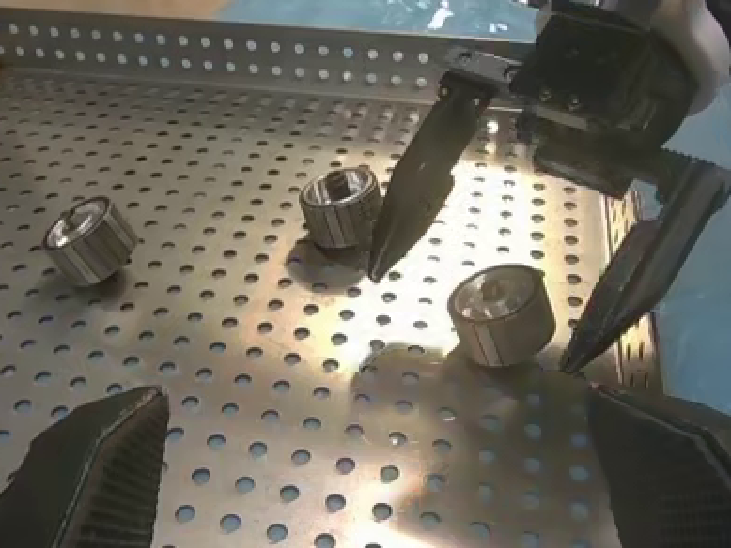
Q: Let me know the depth of point (634, 468). Round it.
A: 9cm
Q: In the actual world, point (93, 166) is how far from point (2, 376)? Round it.
A: 16cm
Q: What depth does the camera see point (183, 359) at? Round it.
A: 28cm
